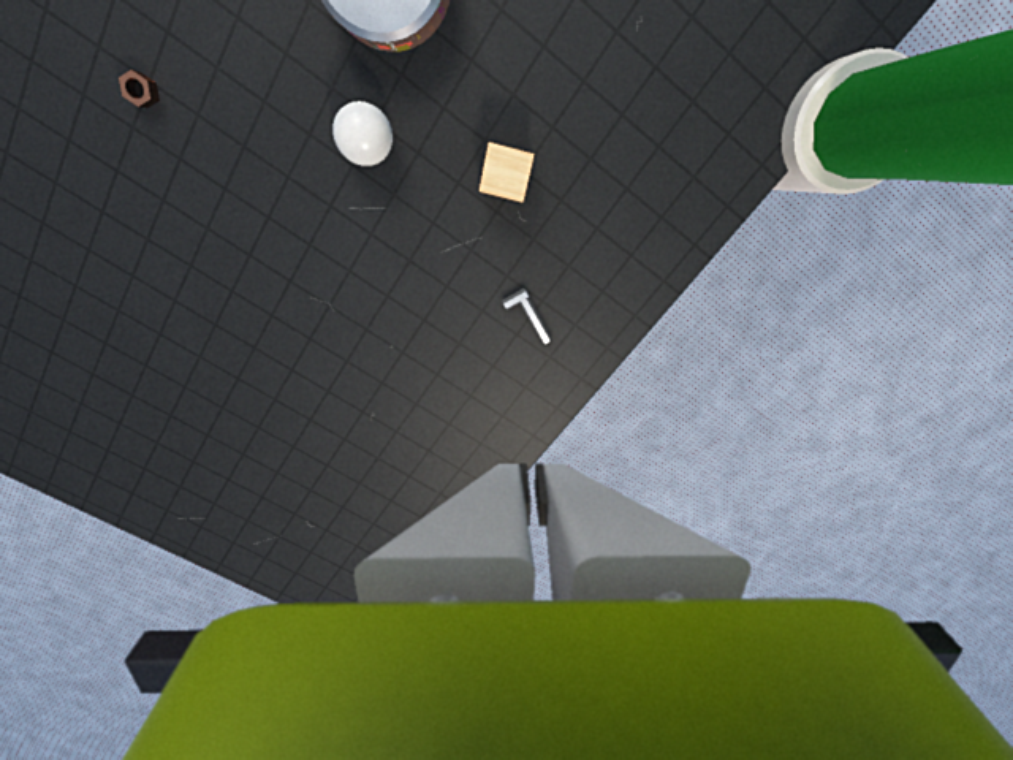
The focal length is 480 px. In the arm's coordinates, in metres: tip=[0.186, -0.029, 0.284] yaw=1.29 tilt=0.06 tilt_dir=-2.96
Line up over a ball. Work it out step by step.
Ball: pixel (363, 133)
Where the gripper would land: (515, 269)
Offset right in the picture ≈ -0.104 m
Offset up in the picture ≈ 0.096 m
Picture right, in the arm's axes = (cos(yaw), sin(yaw)) = (cos(1.29), sin(1.29)) = (0.277, 0.961)
Picture up, in the arm's axes = (-sin(yaw), cos(yaw)) = (-0.961, 0.277)
Move = offset right × picture right + offset up × picture up = -0.104 × (0.277, 0.961) + 0.096 × (-0.961, 0.277) = (-0.121, -0.073) m
Target = tip + move = (0.186, -0.029) + (-0.121, -0.073) = (0.065, -0.102) m
Distance to move = √((-0.121)² + (-0.073)²) = 0.141 m
Lined up already (within 0.02 m)? 0.141 ≥ 0.02, so no
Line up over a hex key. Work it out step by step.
Hex key: pixel (529, 312)
Where the gripper would land: (515, 269)
Offset right in the picture ≈ 0.012 m
Offset up in the picture ≈ -0.033 m
Picture right, in the arm's axes = (cos(yaw), sin(yaw)) = (cos(1.29), sin(1.29)) = (0.277, 0.961)
Picture up, in the arm's axes = (-sin(yaw), cos(yaw)) = (-0.961, 0.277)
Move = offset right × picture right + offset up × picture up = 0.012 × (0.277, 0.961) + (-0.033) × (-0.961, 0.277) = (0.035, 0.002) m
Target = tip + move = (0.186, -0.029) + (0.035, 0.002) = (0.221, -0.027) m
Distance to move = √(0.035² + 0.002²) = 0.035 m
Lined up already (within 0.02 m)? 0.035 ≥ 0.02, so no
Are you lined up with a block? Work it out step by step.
Block: pixel (505, 171)
Where the gripper would land: (515, 269)
Offset right in the picture ≈ -0.009 m
Offset up in the picture ≈ 0.073 m
Picture right, in the arm's axes = (cos(yaw), sin(yaw)) = (cos(1.29), sin(1.29)) = (0.277, 0.961)
Picture up, in the arm's axes = (-sin(yaw), cos(yaw)) = (-0.961, 0.277)
Move = offset right × picture right + offset up × picture up = -0.009 × (0.277, 0.961) + 0.073 × (-0.961, 0.277) = (-0.073, 0.012) m
Target = tip + move = (0.186, -0.029) + (-0.073, 0.012) = (0.113, -0.017) m
Distance to move = √((-0.073)² + 0.012²) = 0.074 m
Lined up (within 0.02 m)? 0.074 ≥ 0.02, so no
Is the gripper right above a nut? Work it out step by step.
Nut: pixel (132, 94)
Where the gripper would land: (515, 269)
Offset right in the picture ≈ -0.272 m
Offset up in the picture ≈ 0.121 m
Picture right, in the arm's axes = (cos(yaw), sin(yaw)) = (cos(1.29), sin(1.29)) = (0.277, 0.961)
Picture up, in the arm's axes = (-sin(yaw), cos(yaw)) = (-0.961, 0.277)
Move = offset right × picture right + offset up × picture up = -0.272 × (0.277, 0.961) + 0.121 × (-0.961, 0.277) = (-0.192, -0.228) m
Target = tip + move = (0.186, -0.029) + (-0.192, -0.228) = (-0.006, -0.257) m
Distance to move = √((-0.192)² + (-0.228)²) = 0.298 m
Lined up (within 0.02 m)? 0.298 ≥ 0.02, so no
